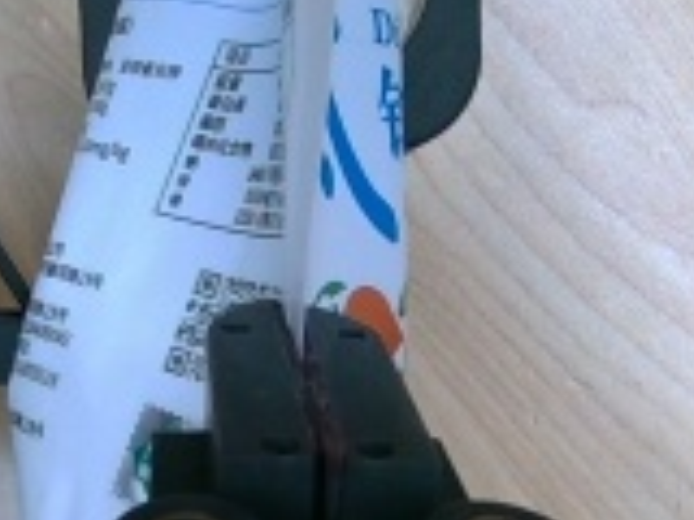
The camera sees pixel column 401, row 478 at a depth of 79 millimetres.
Comparing pixel column 84, row 214 with pixel column 587, row 279, the object at greater depth is pixel column 587, row 279.
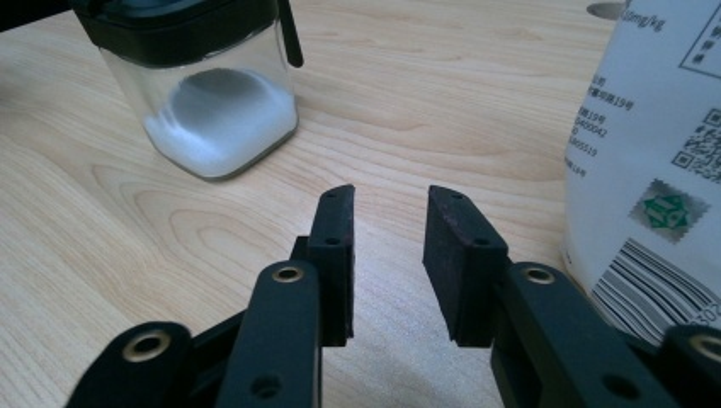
The camera sees pixel column 482, row 240 at a depth of 77 millimetres.
Comparing pixel column 203, row 294 with pixel column 696, row 77, the object at greater depth is pixel column 203, row 294.
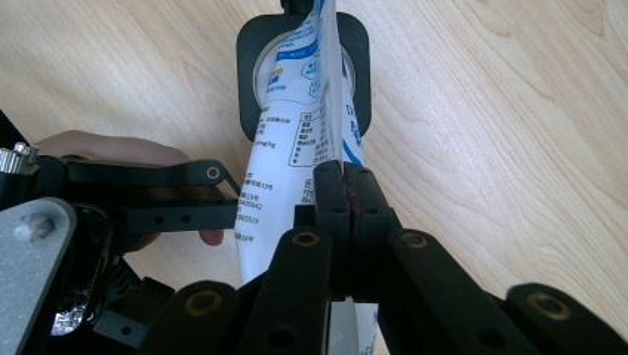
The camera sees pixel column 418, row 129 at a depth of 266 millimetres.
Comparing pixel column 246, row 77 with pixel column 602, row 172, the object at greater depth is pixel column 602, row 172.
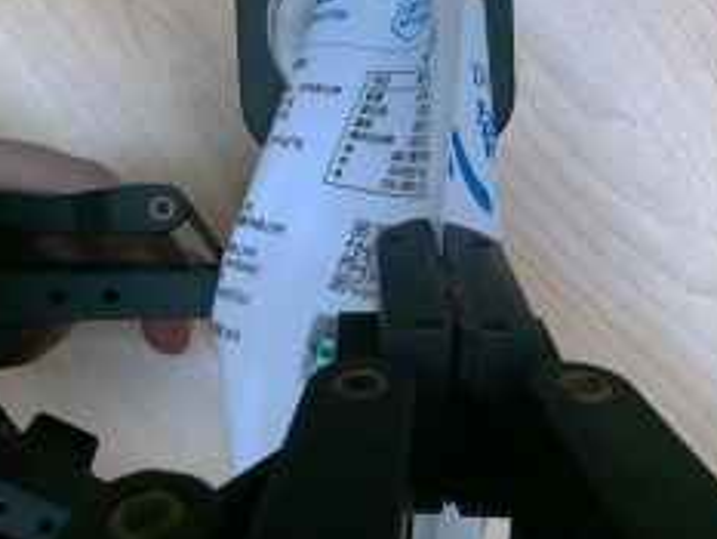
The camera sees pixel column 487, row 494 at a depth of 84 millimetres.
Comparing pixel column 210, row 423 with pixel column 604, row 392, the object at greater depth is pixel column 210, row 423.
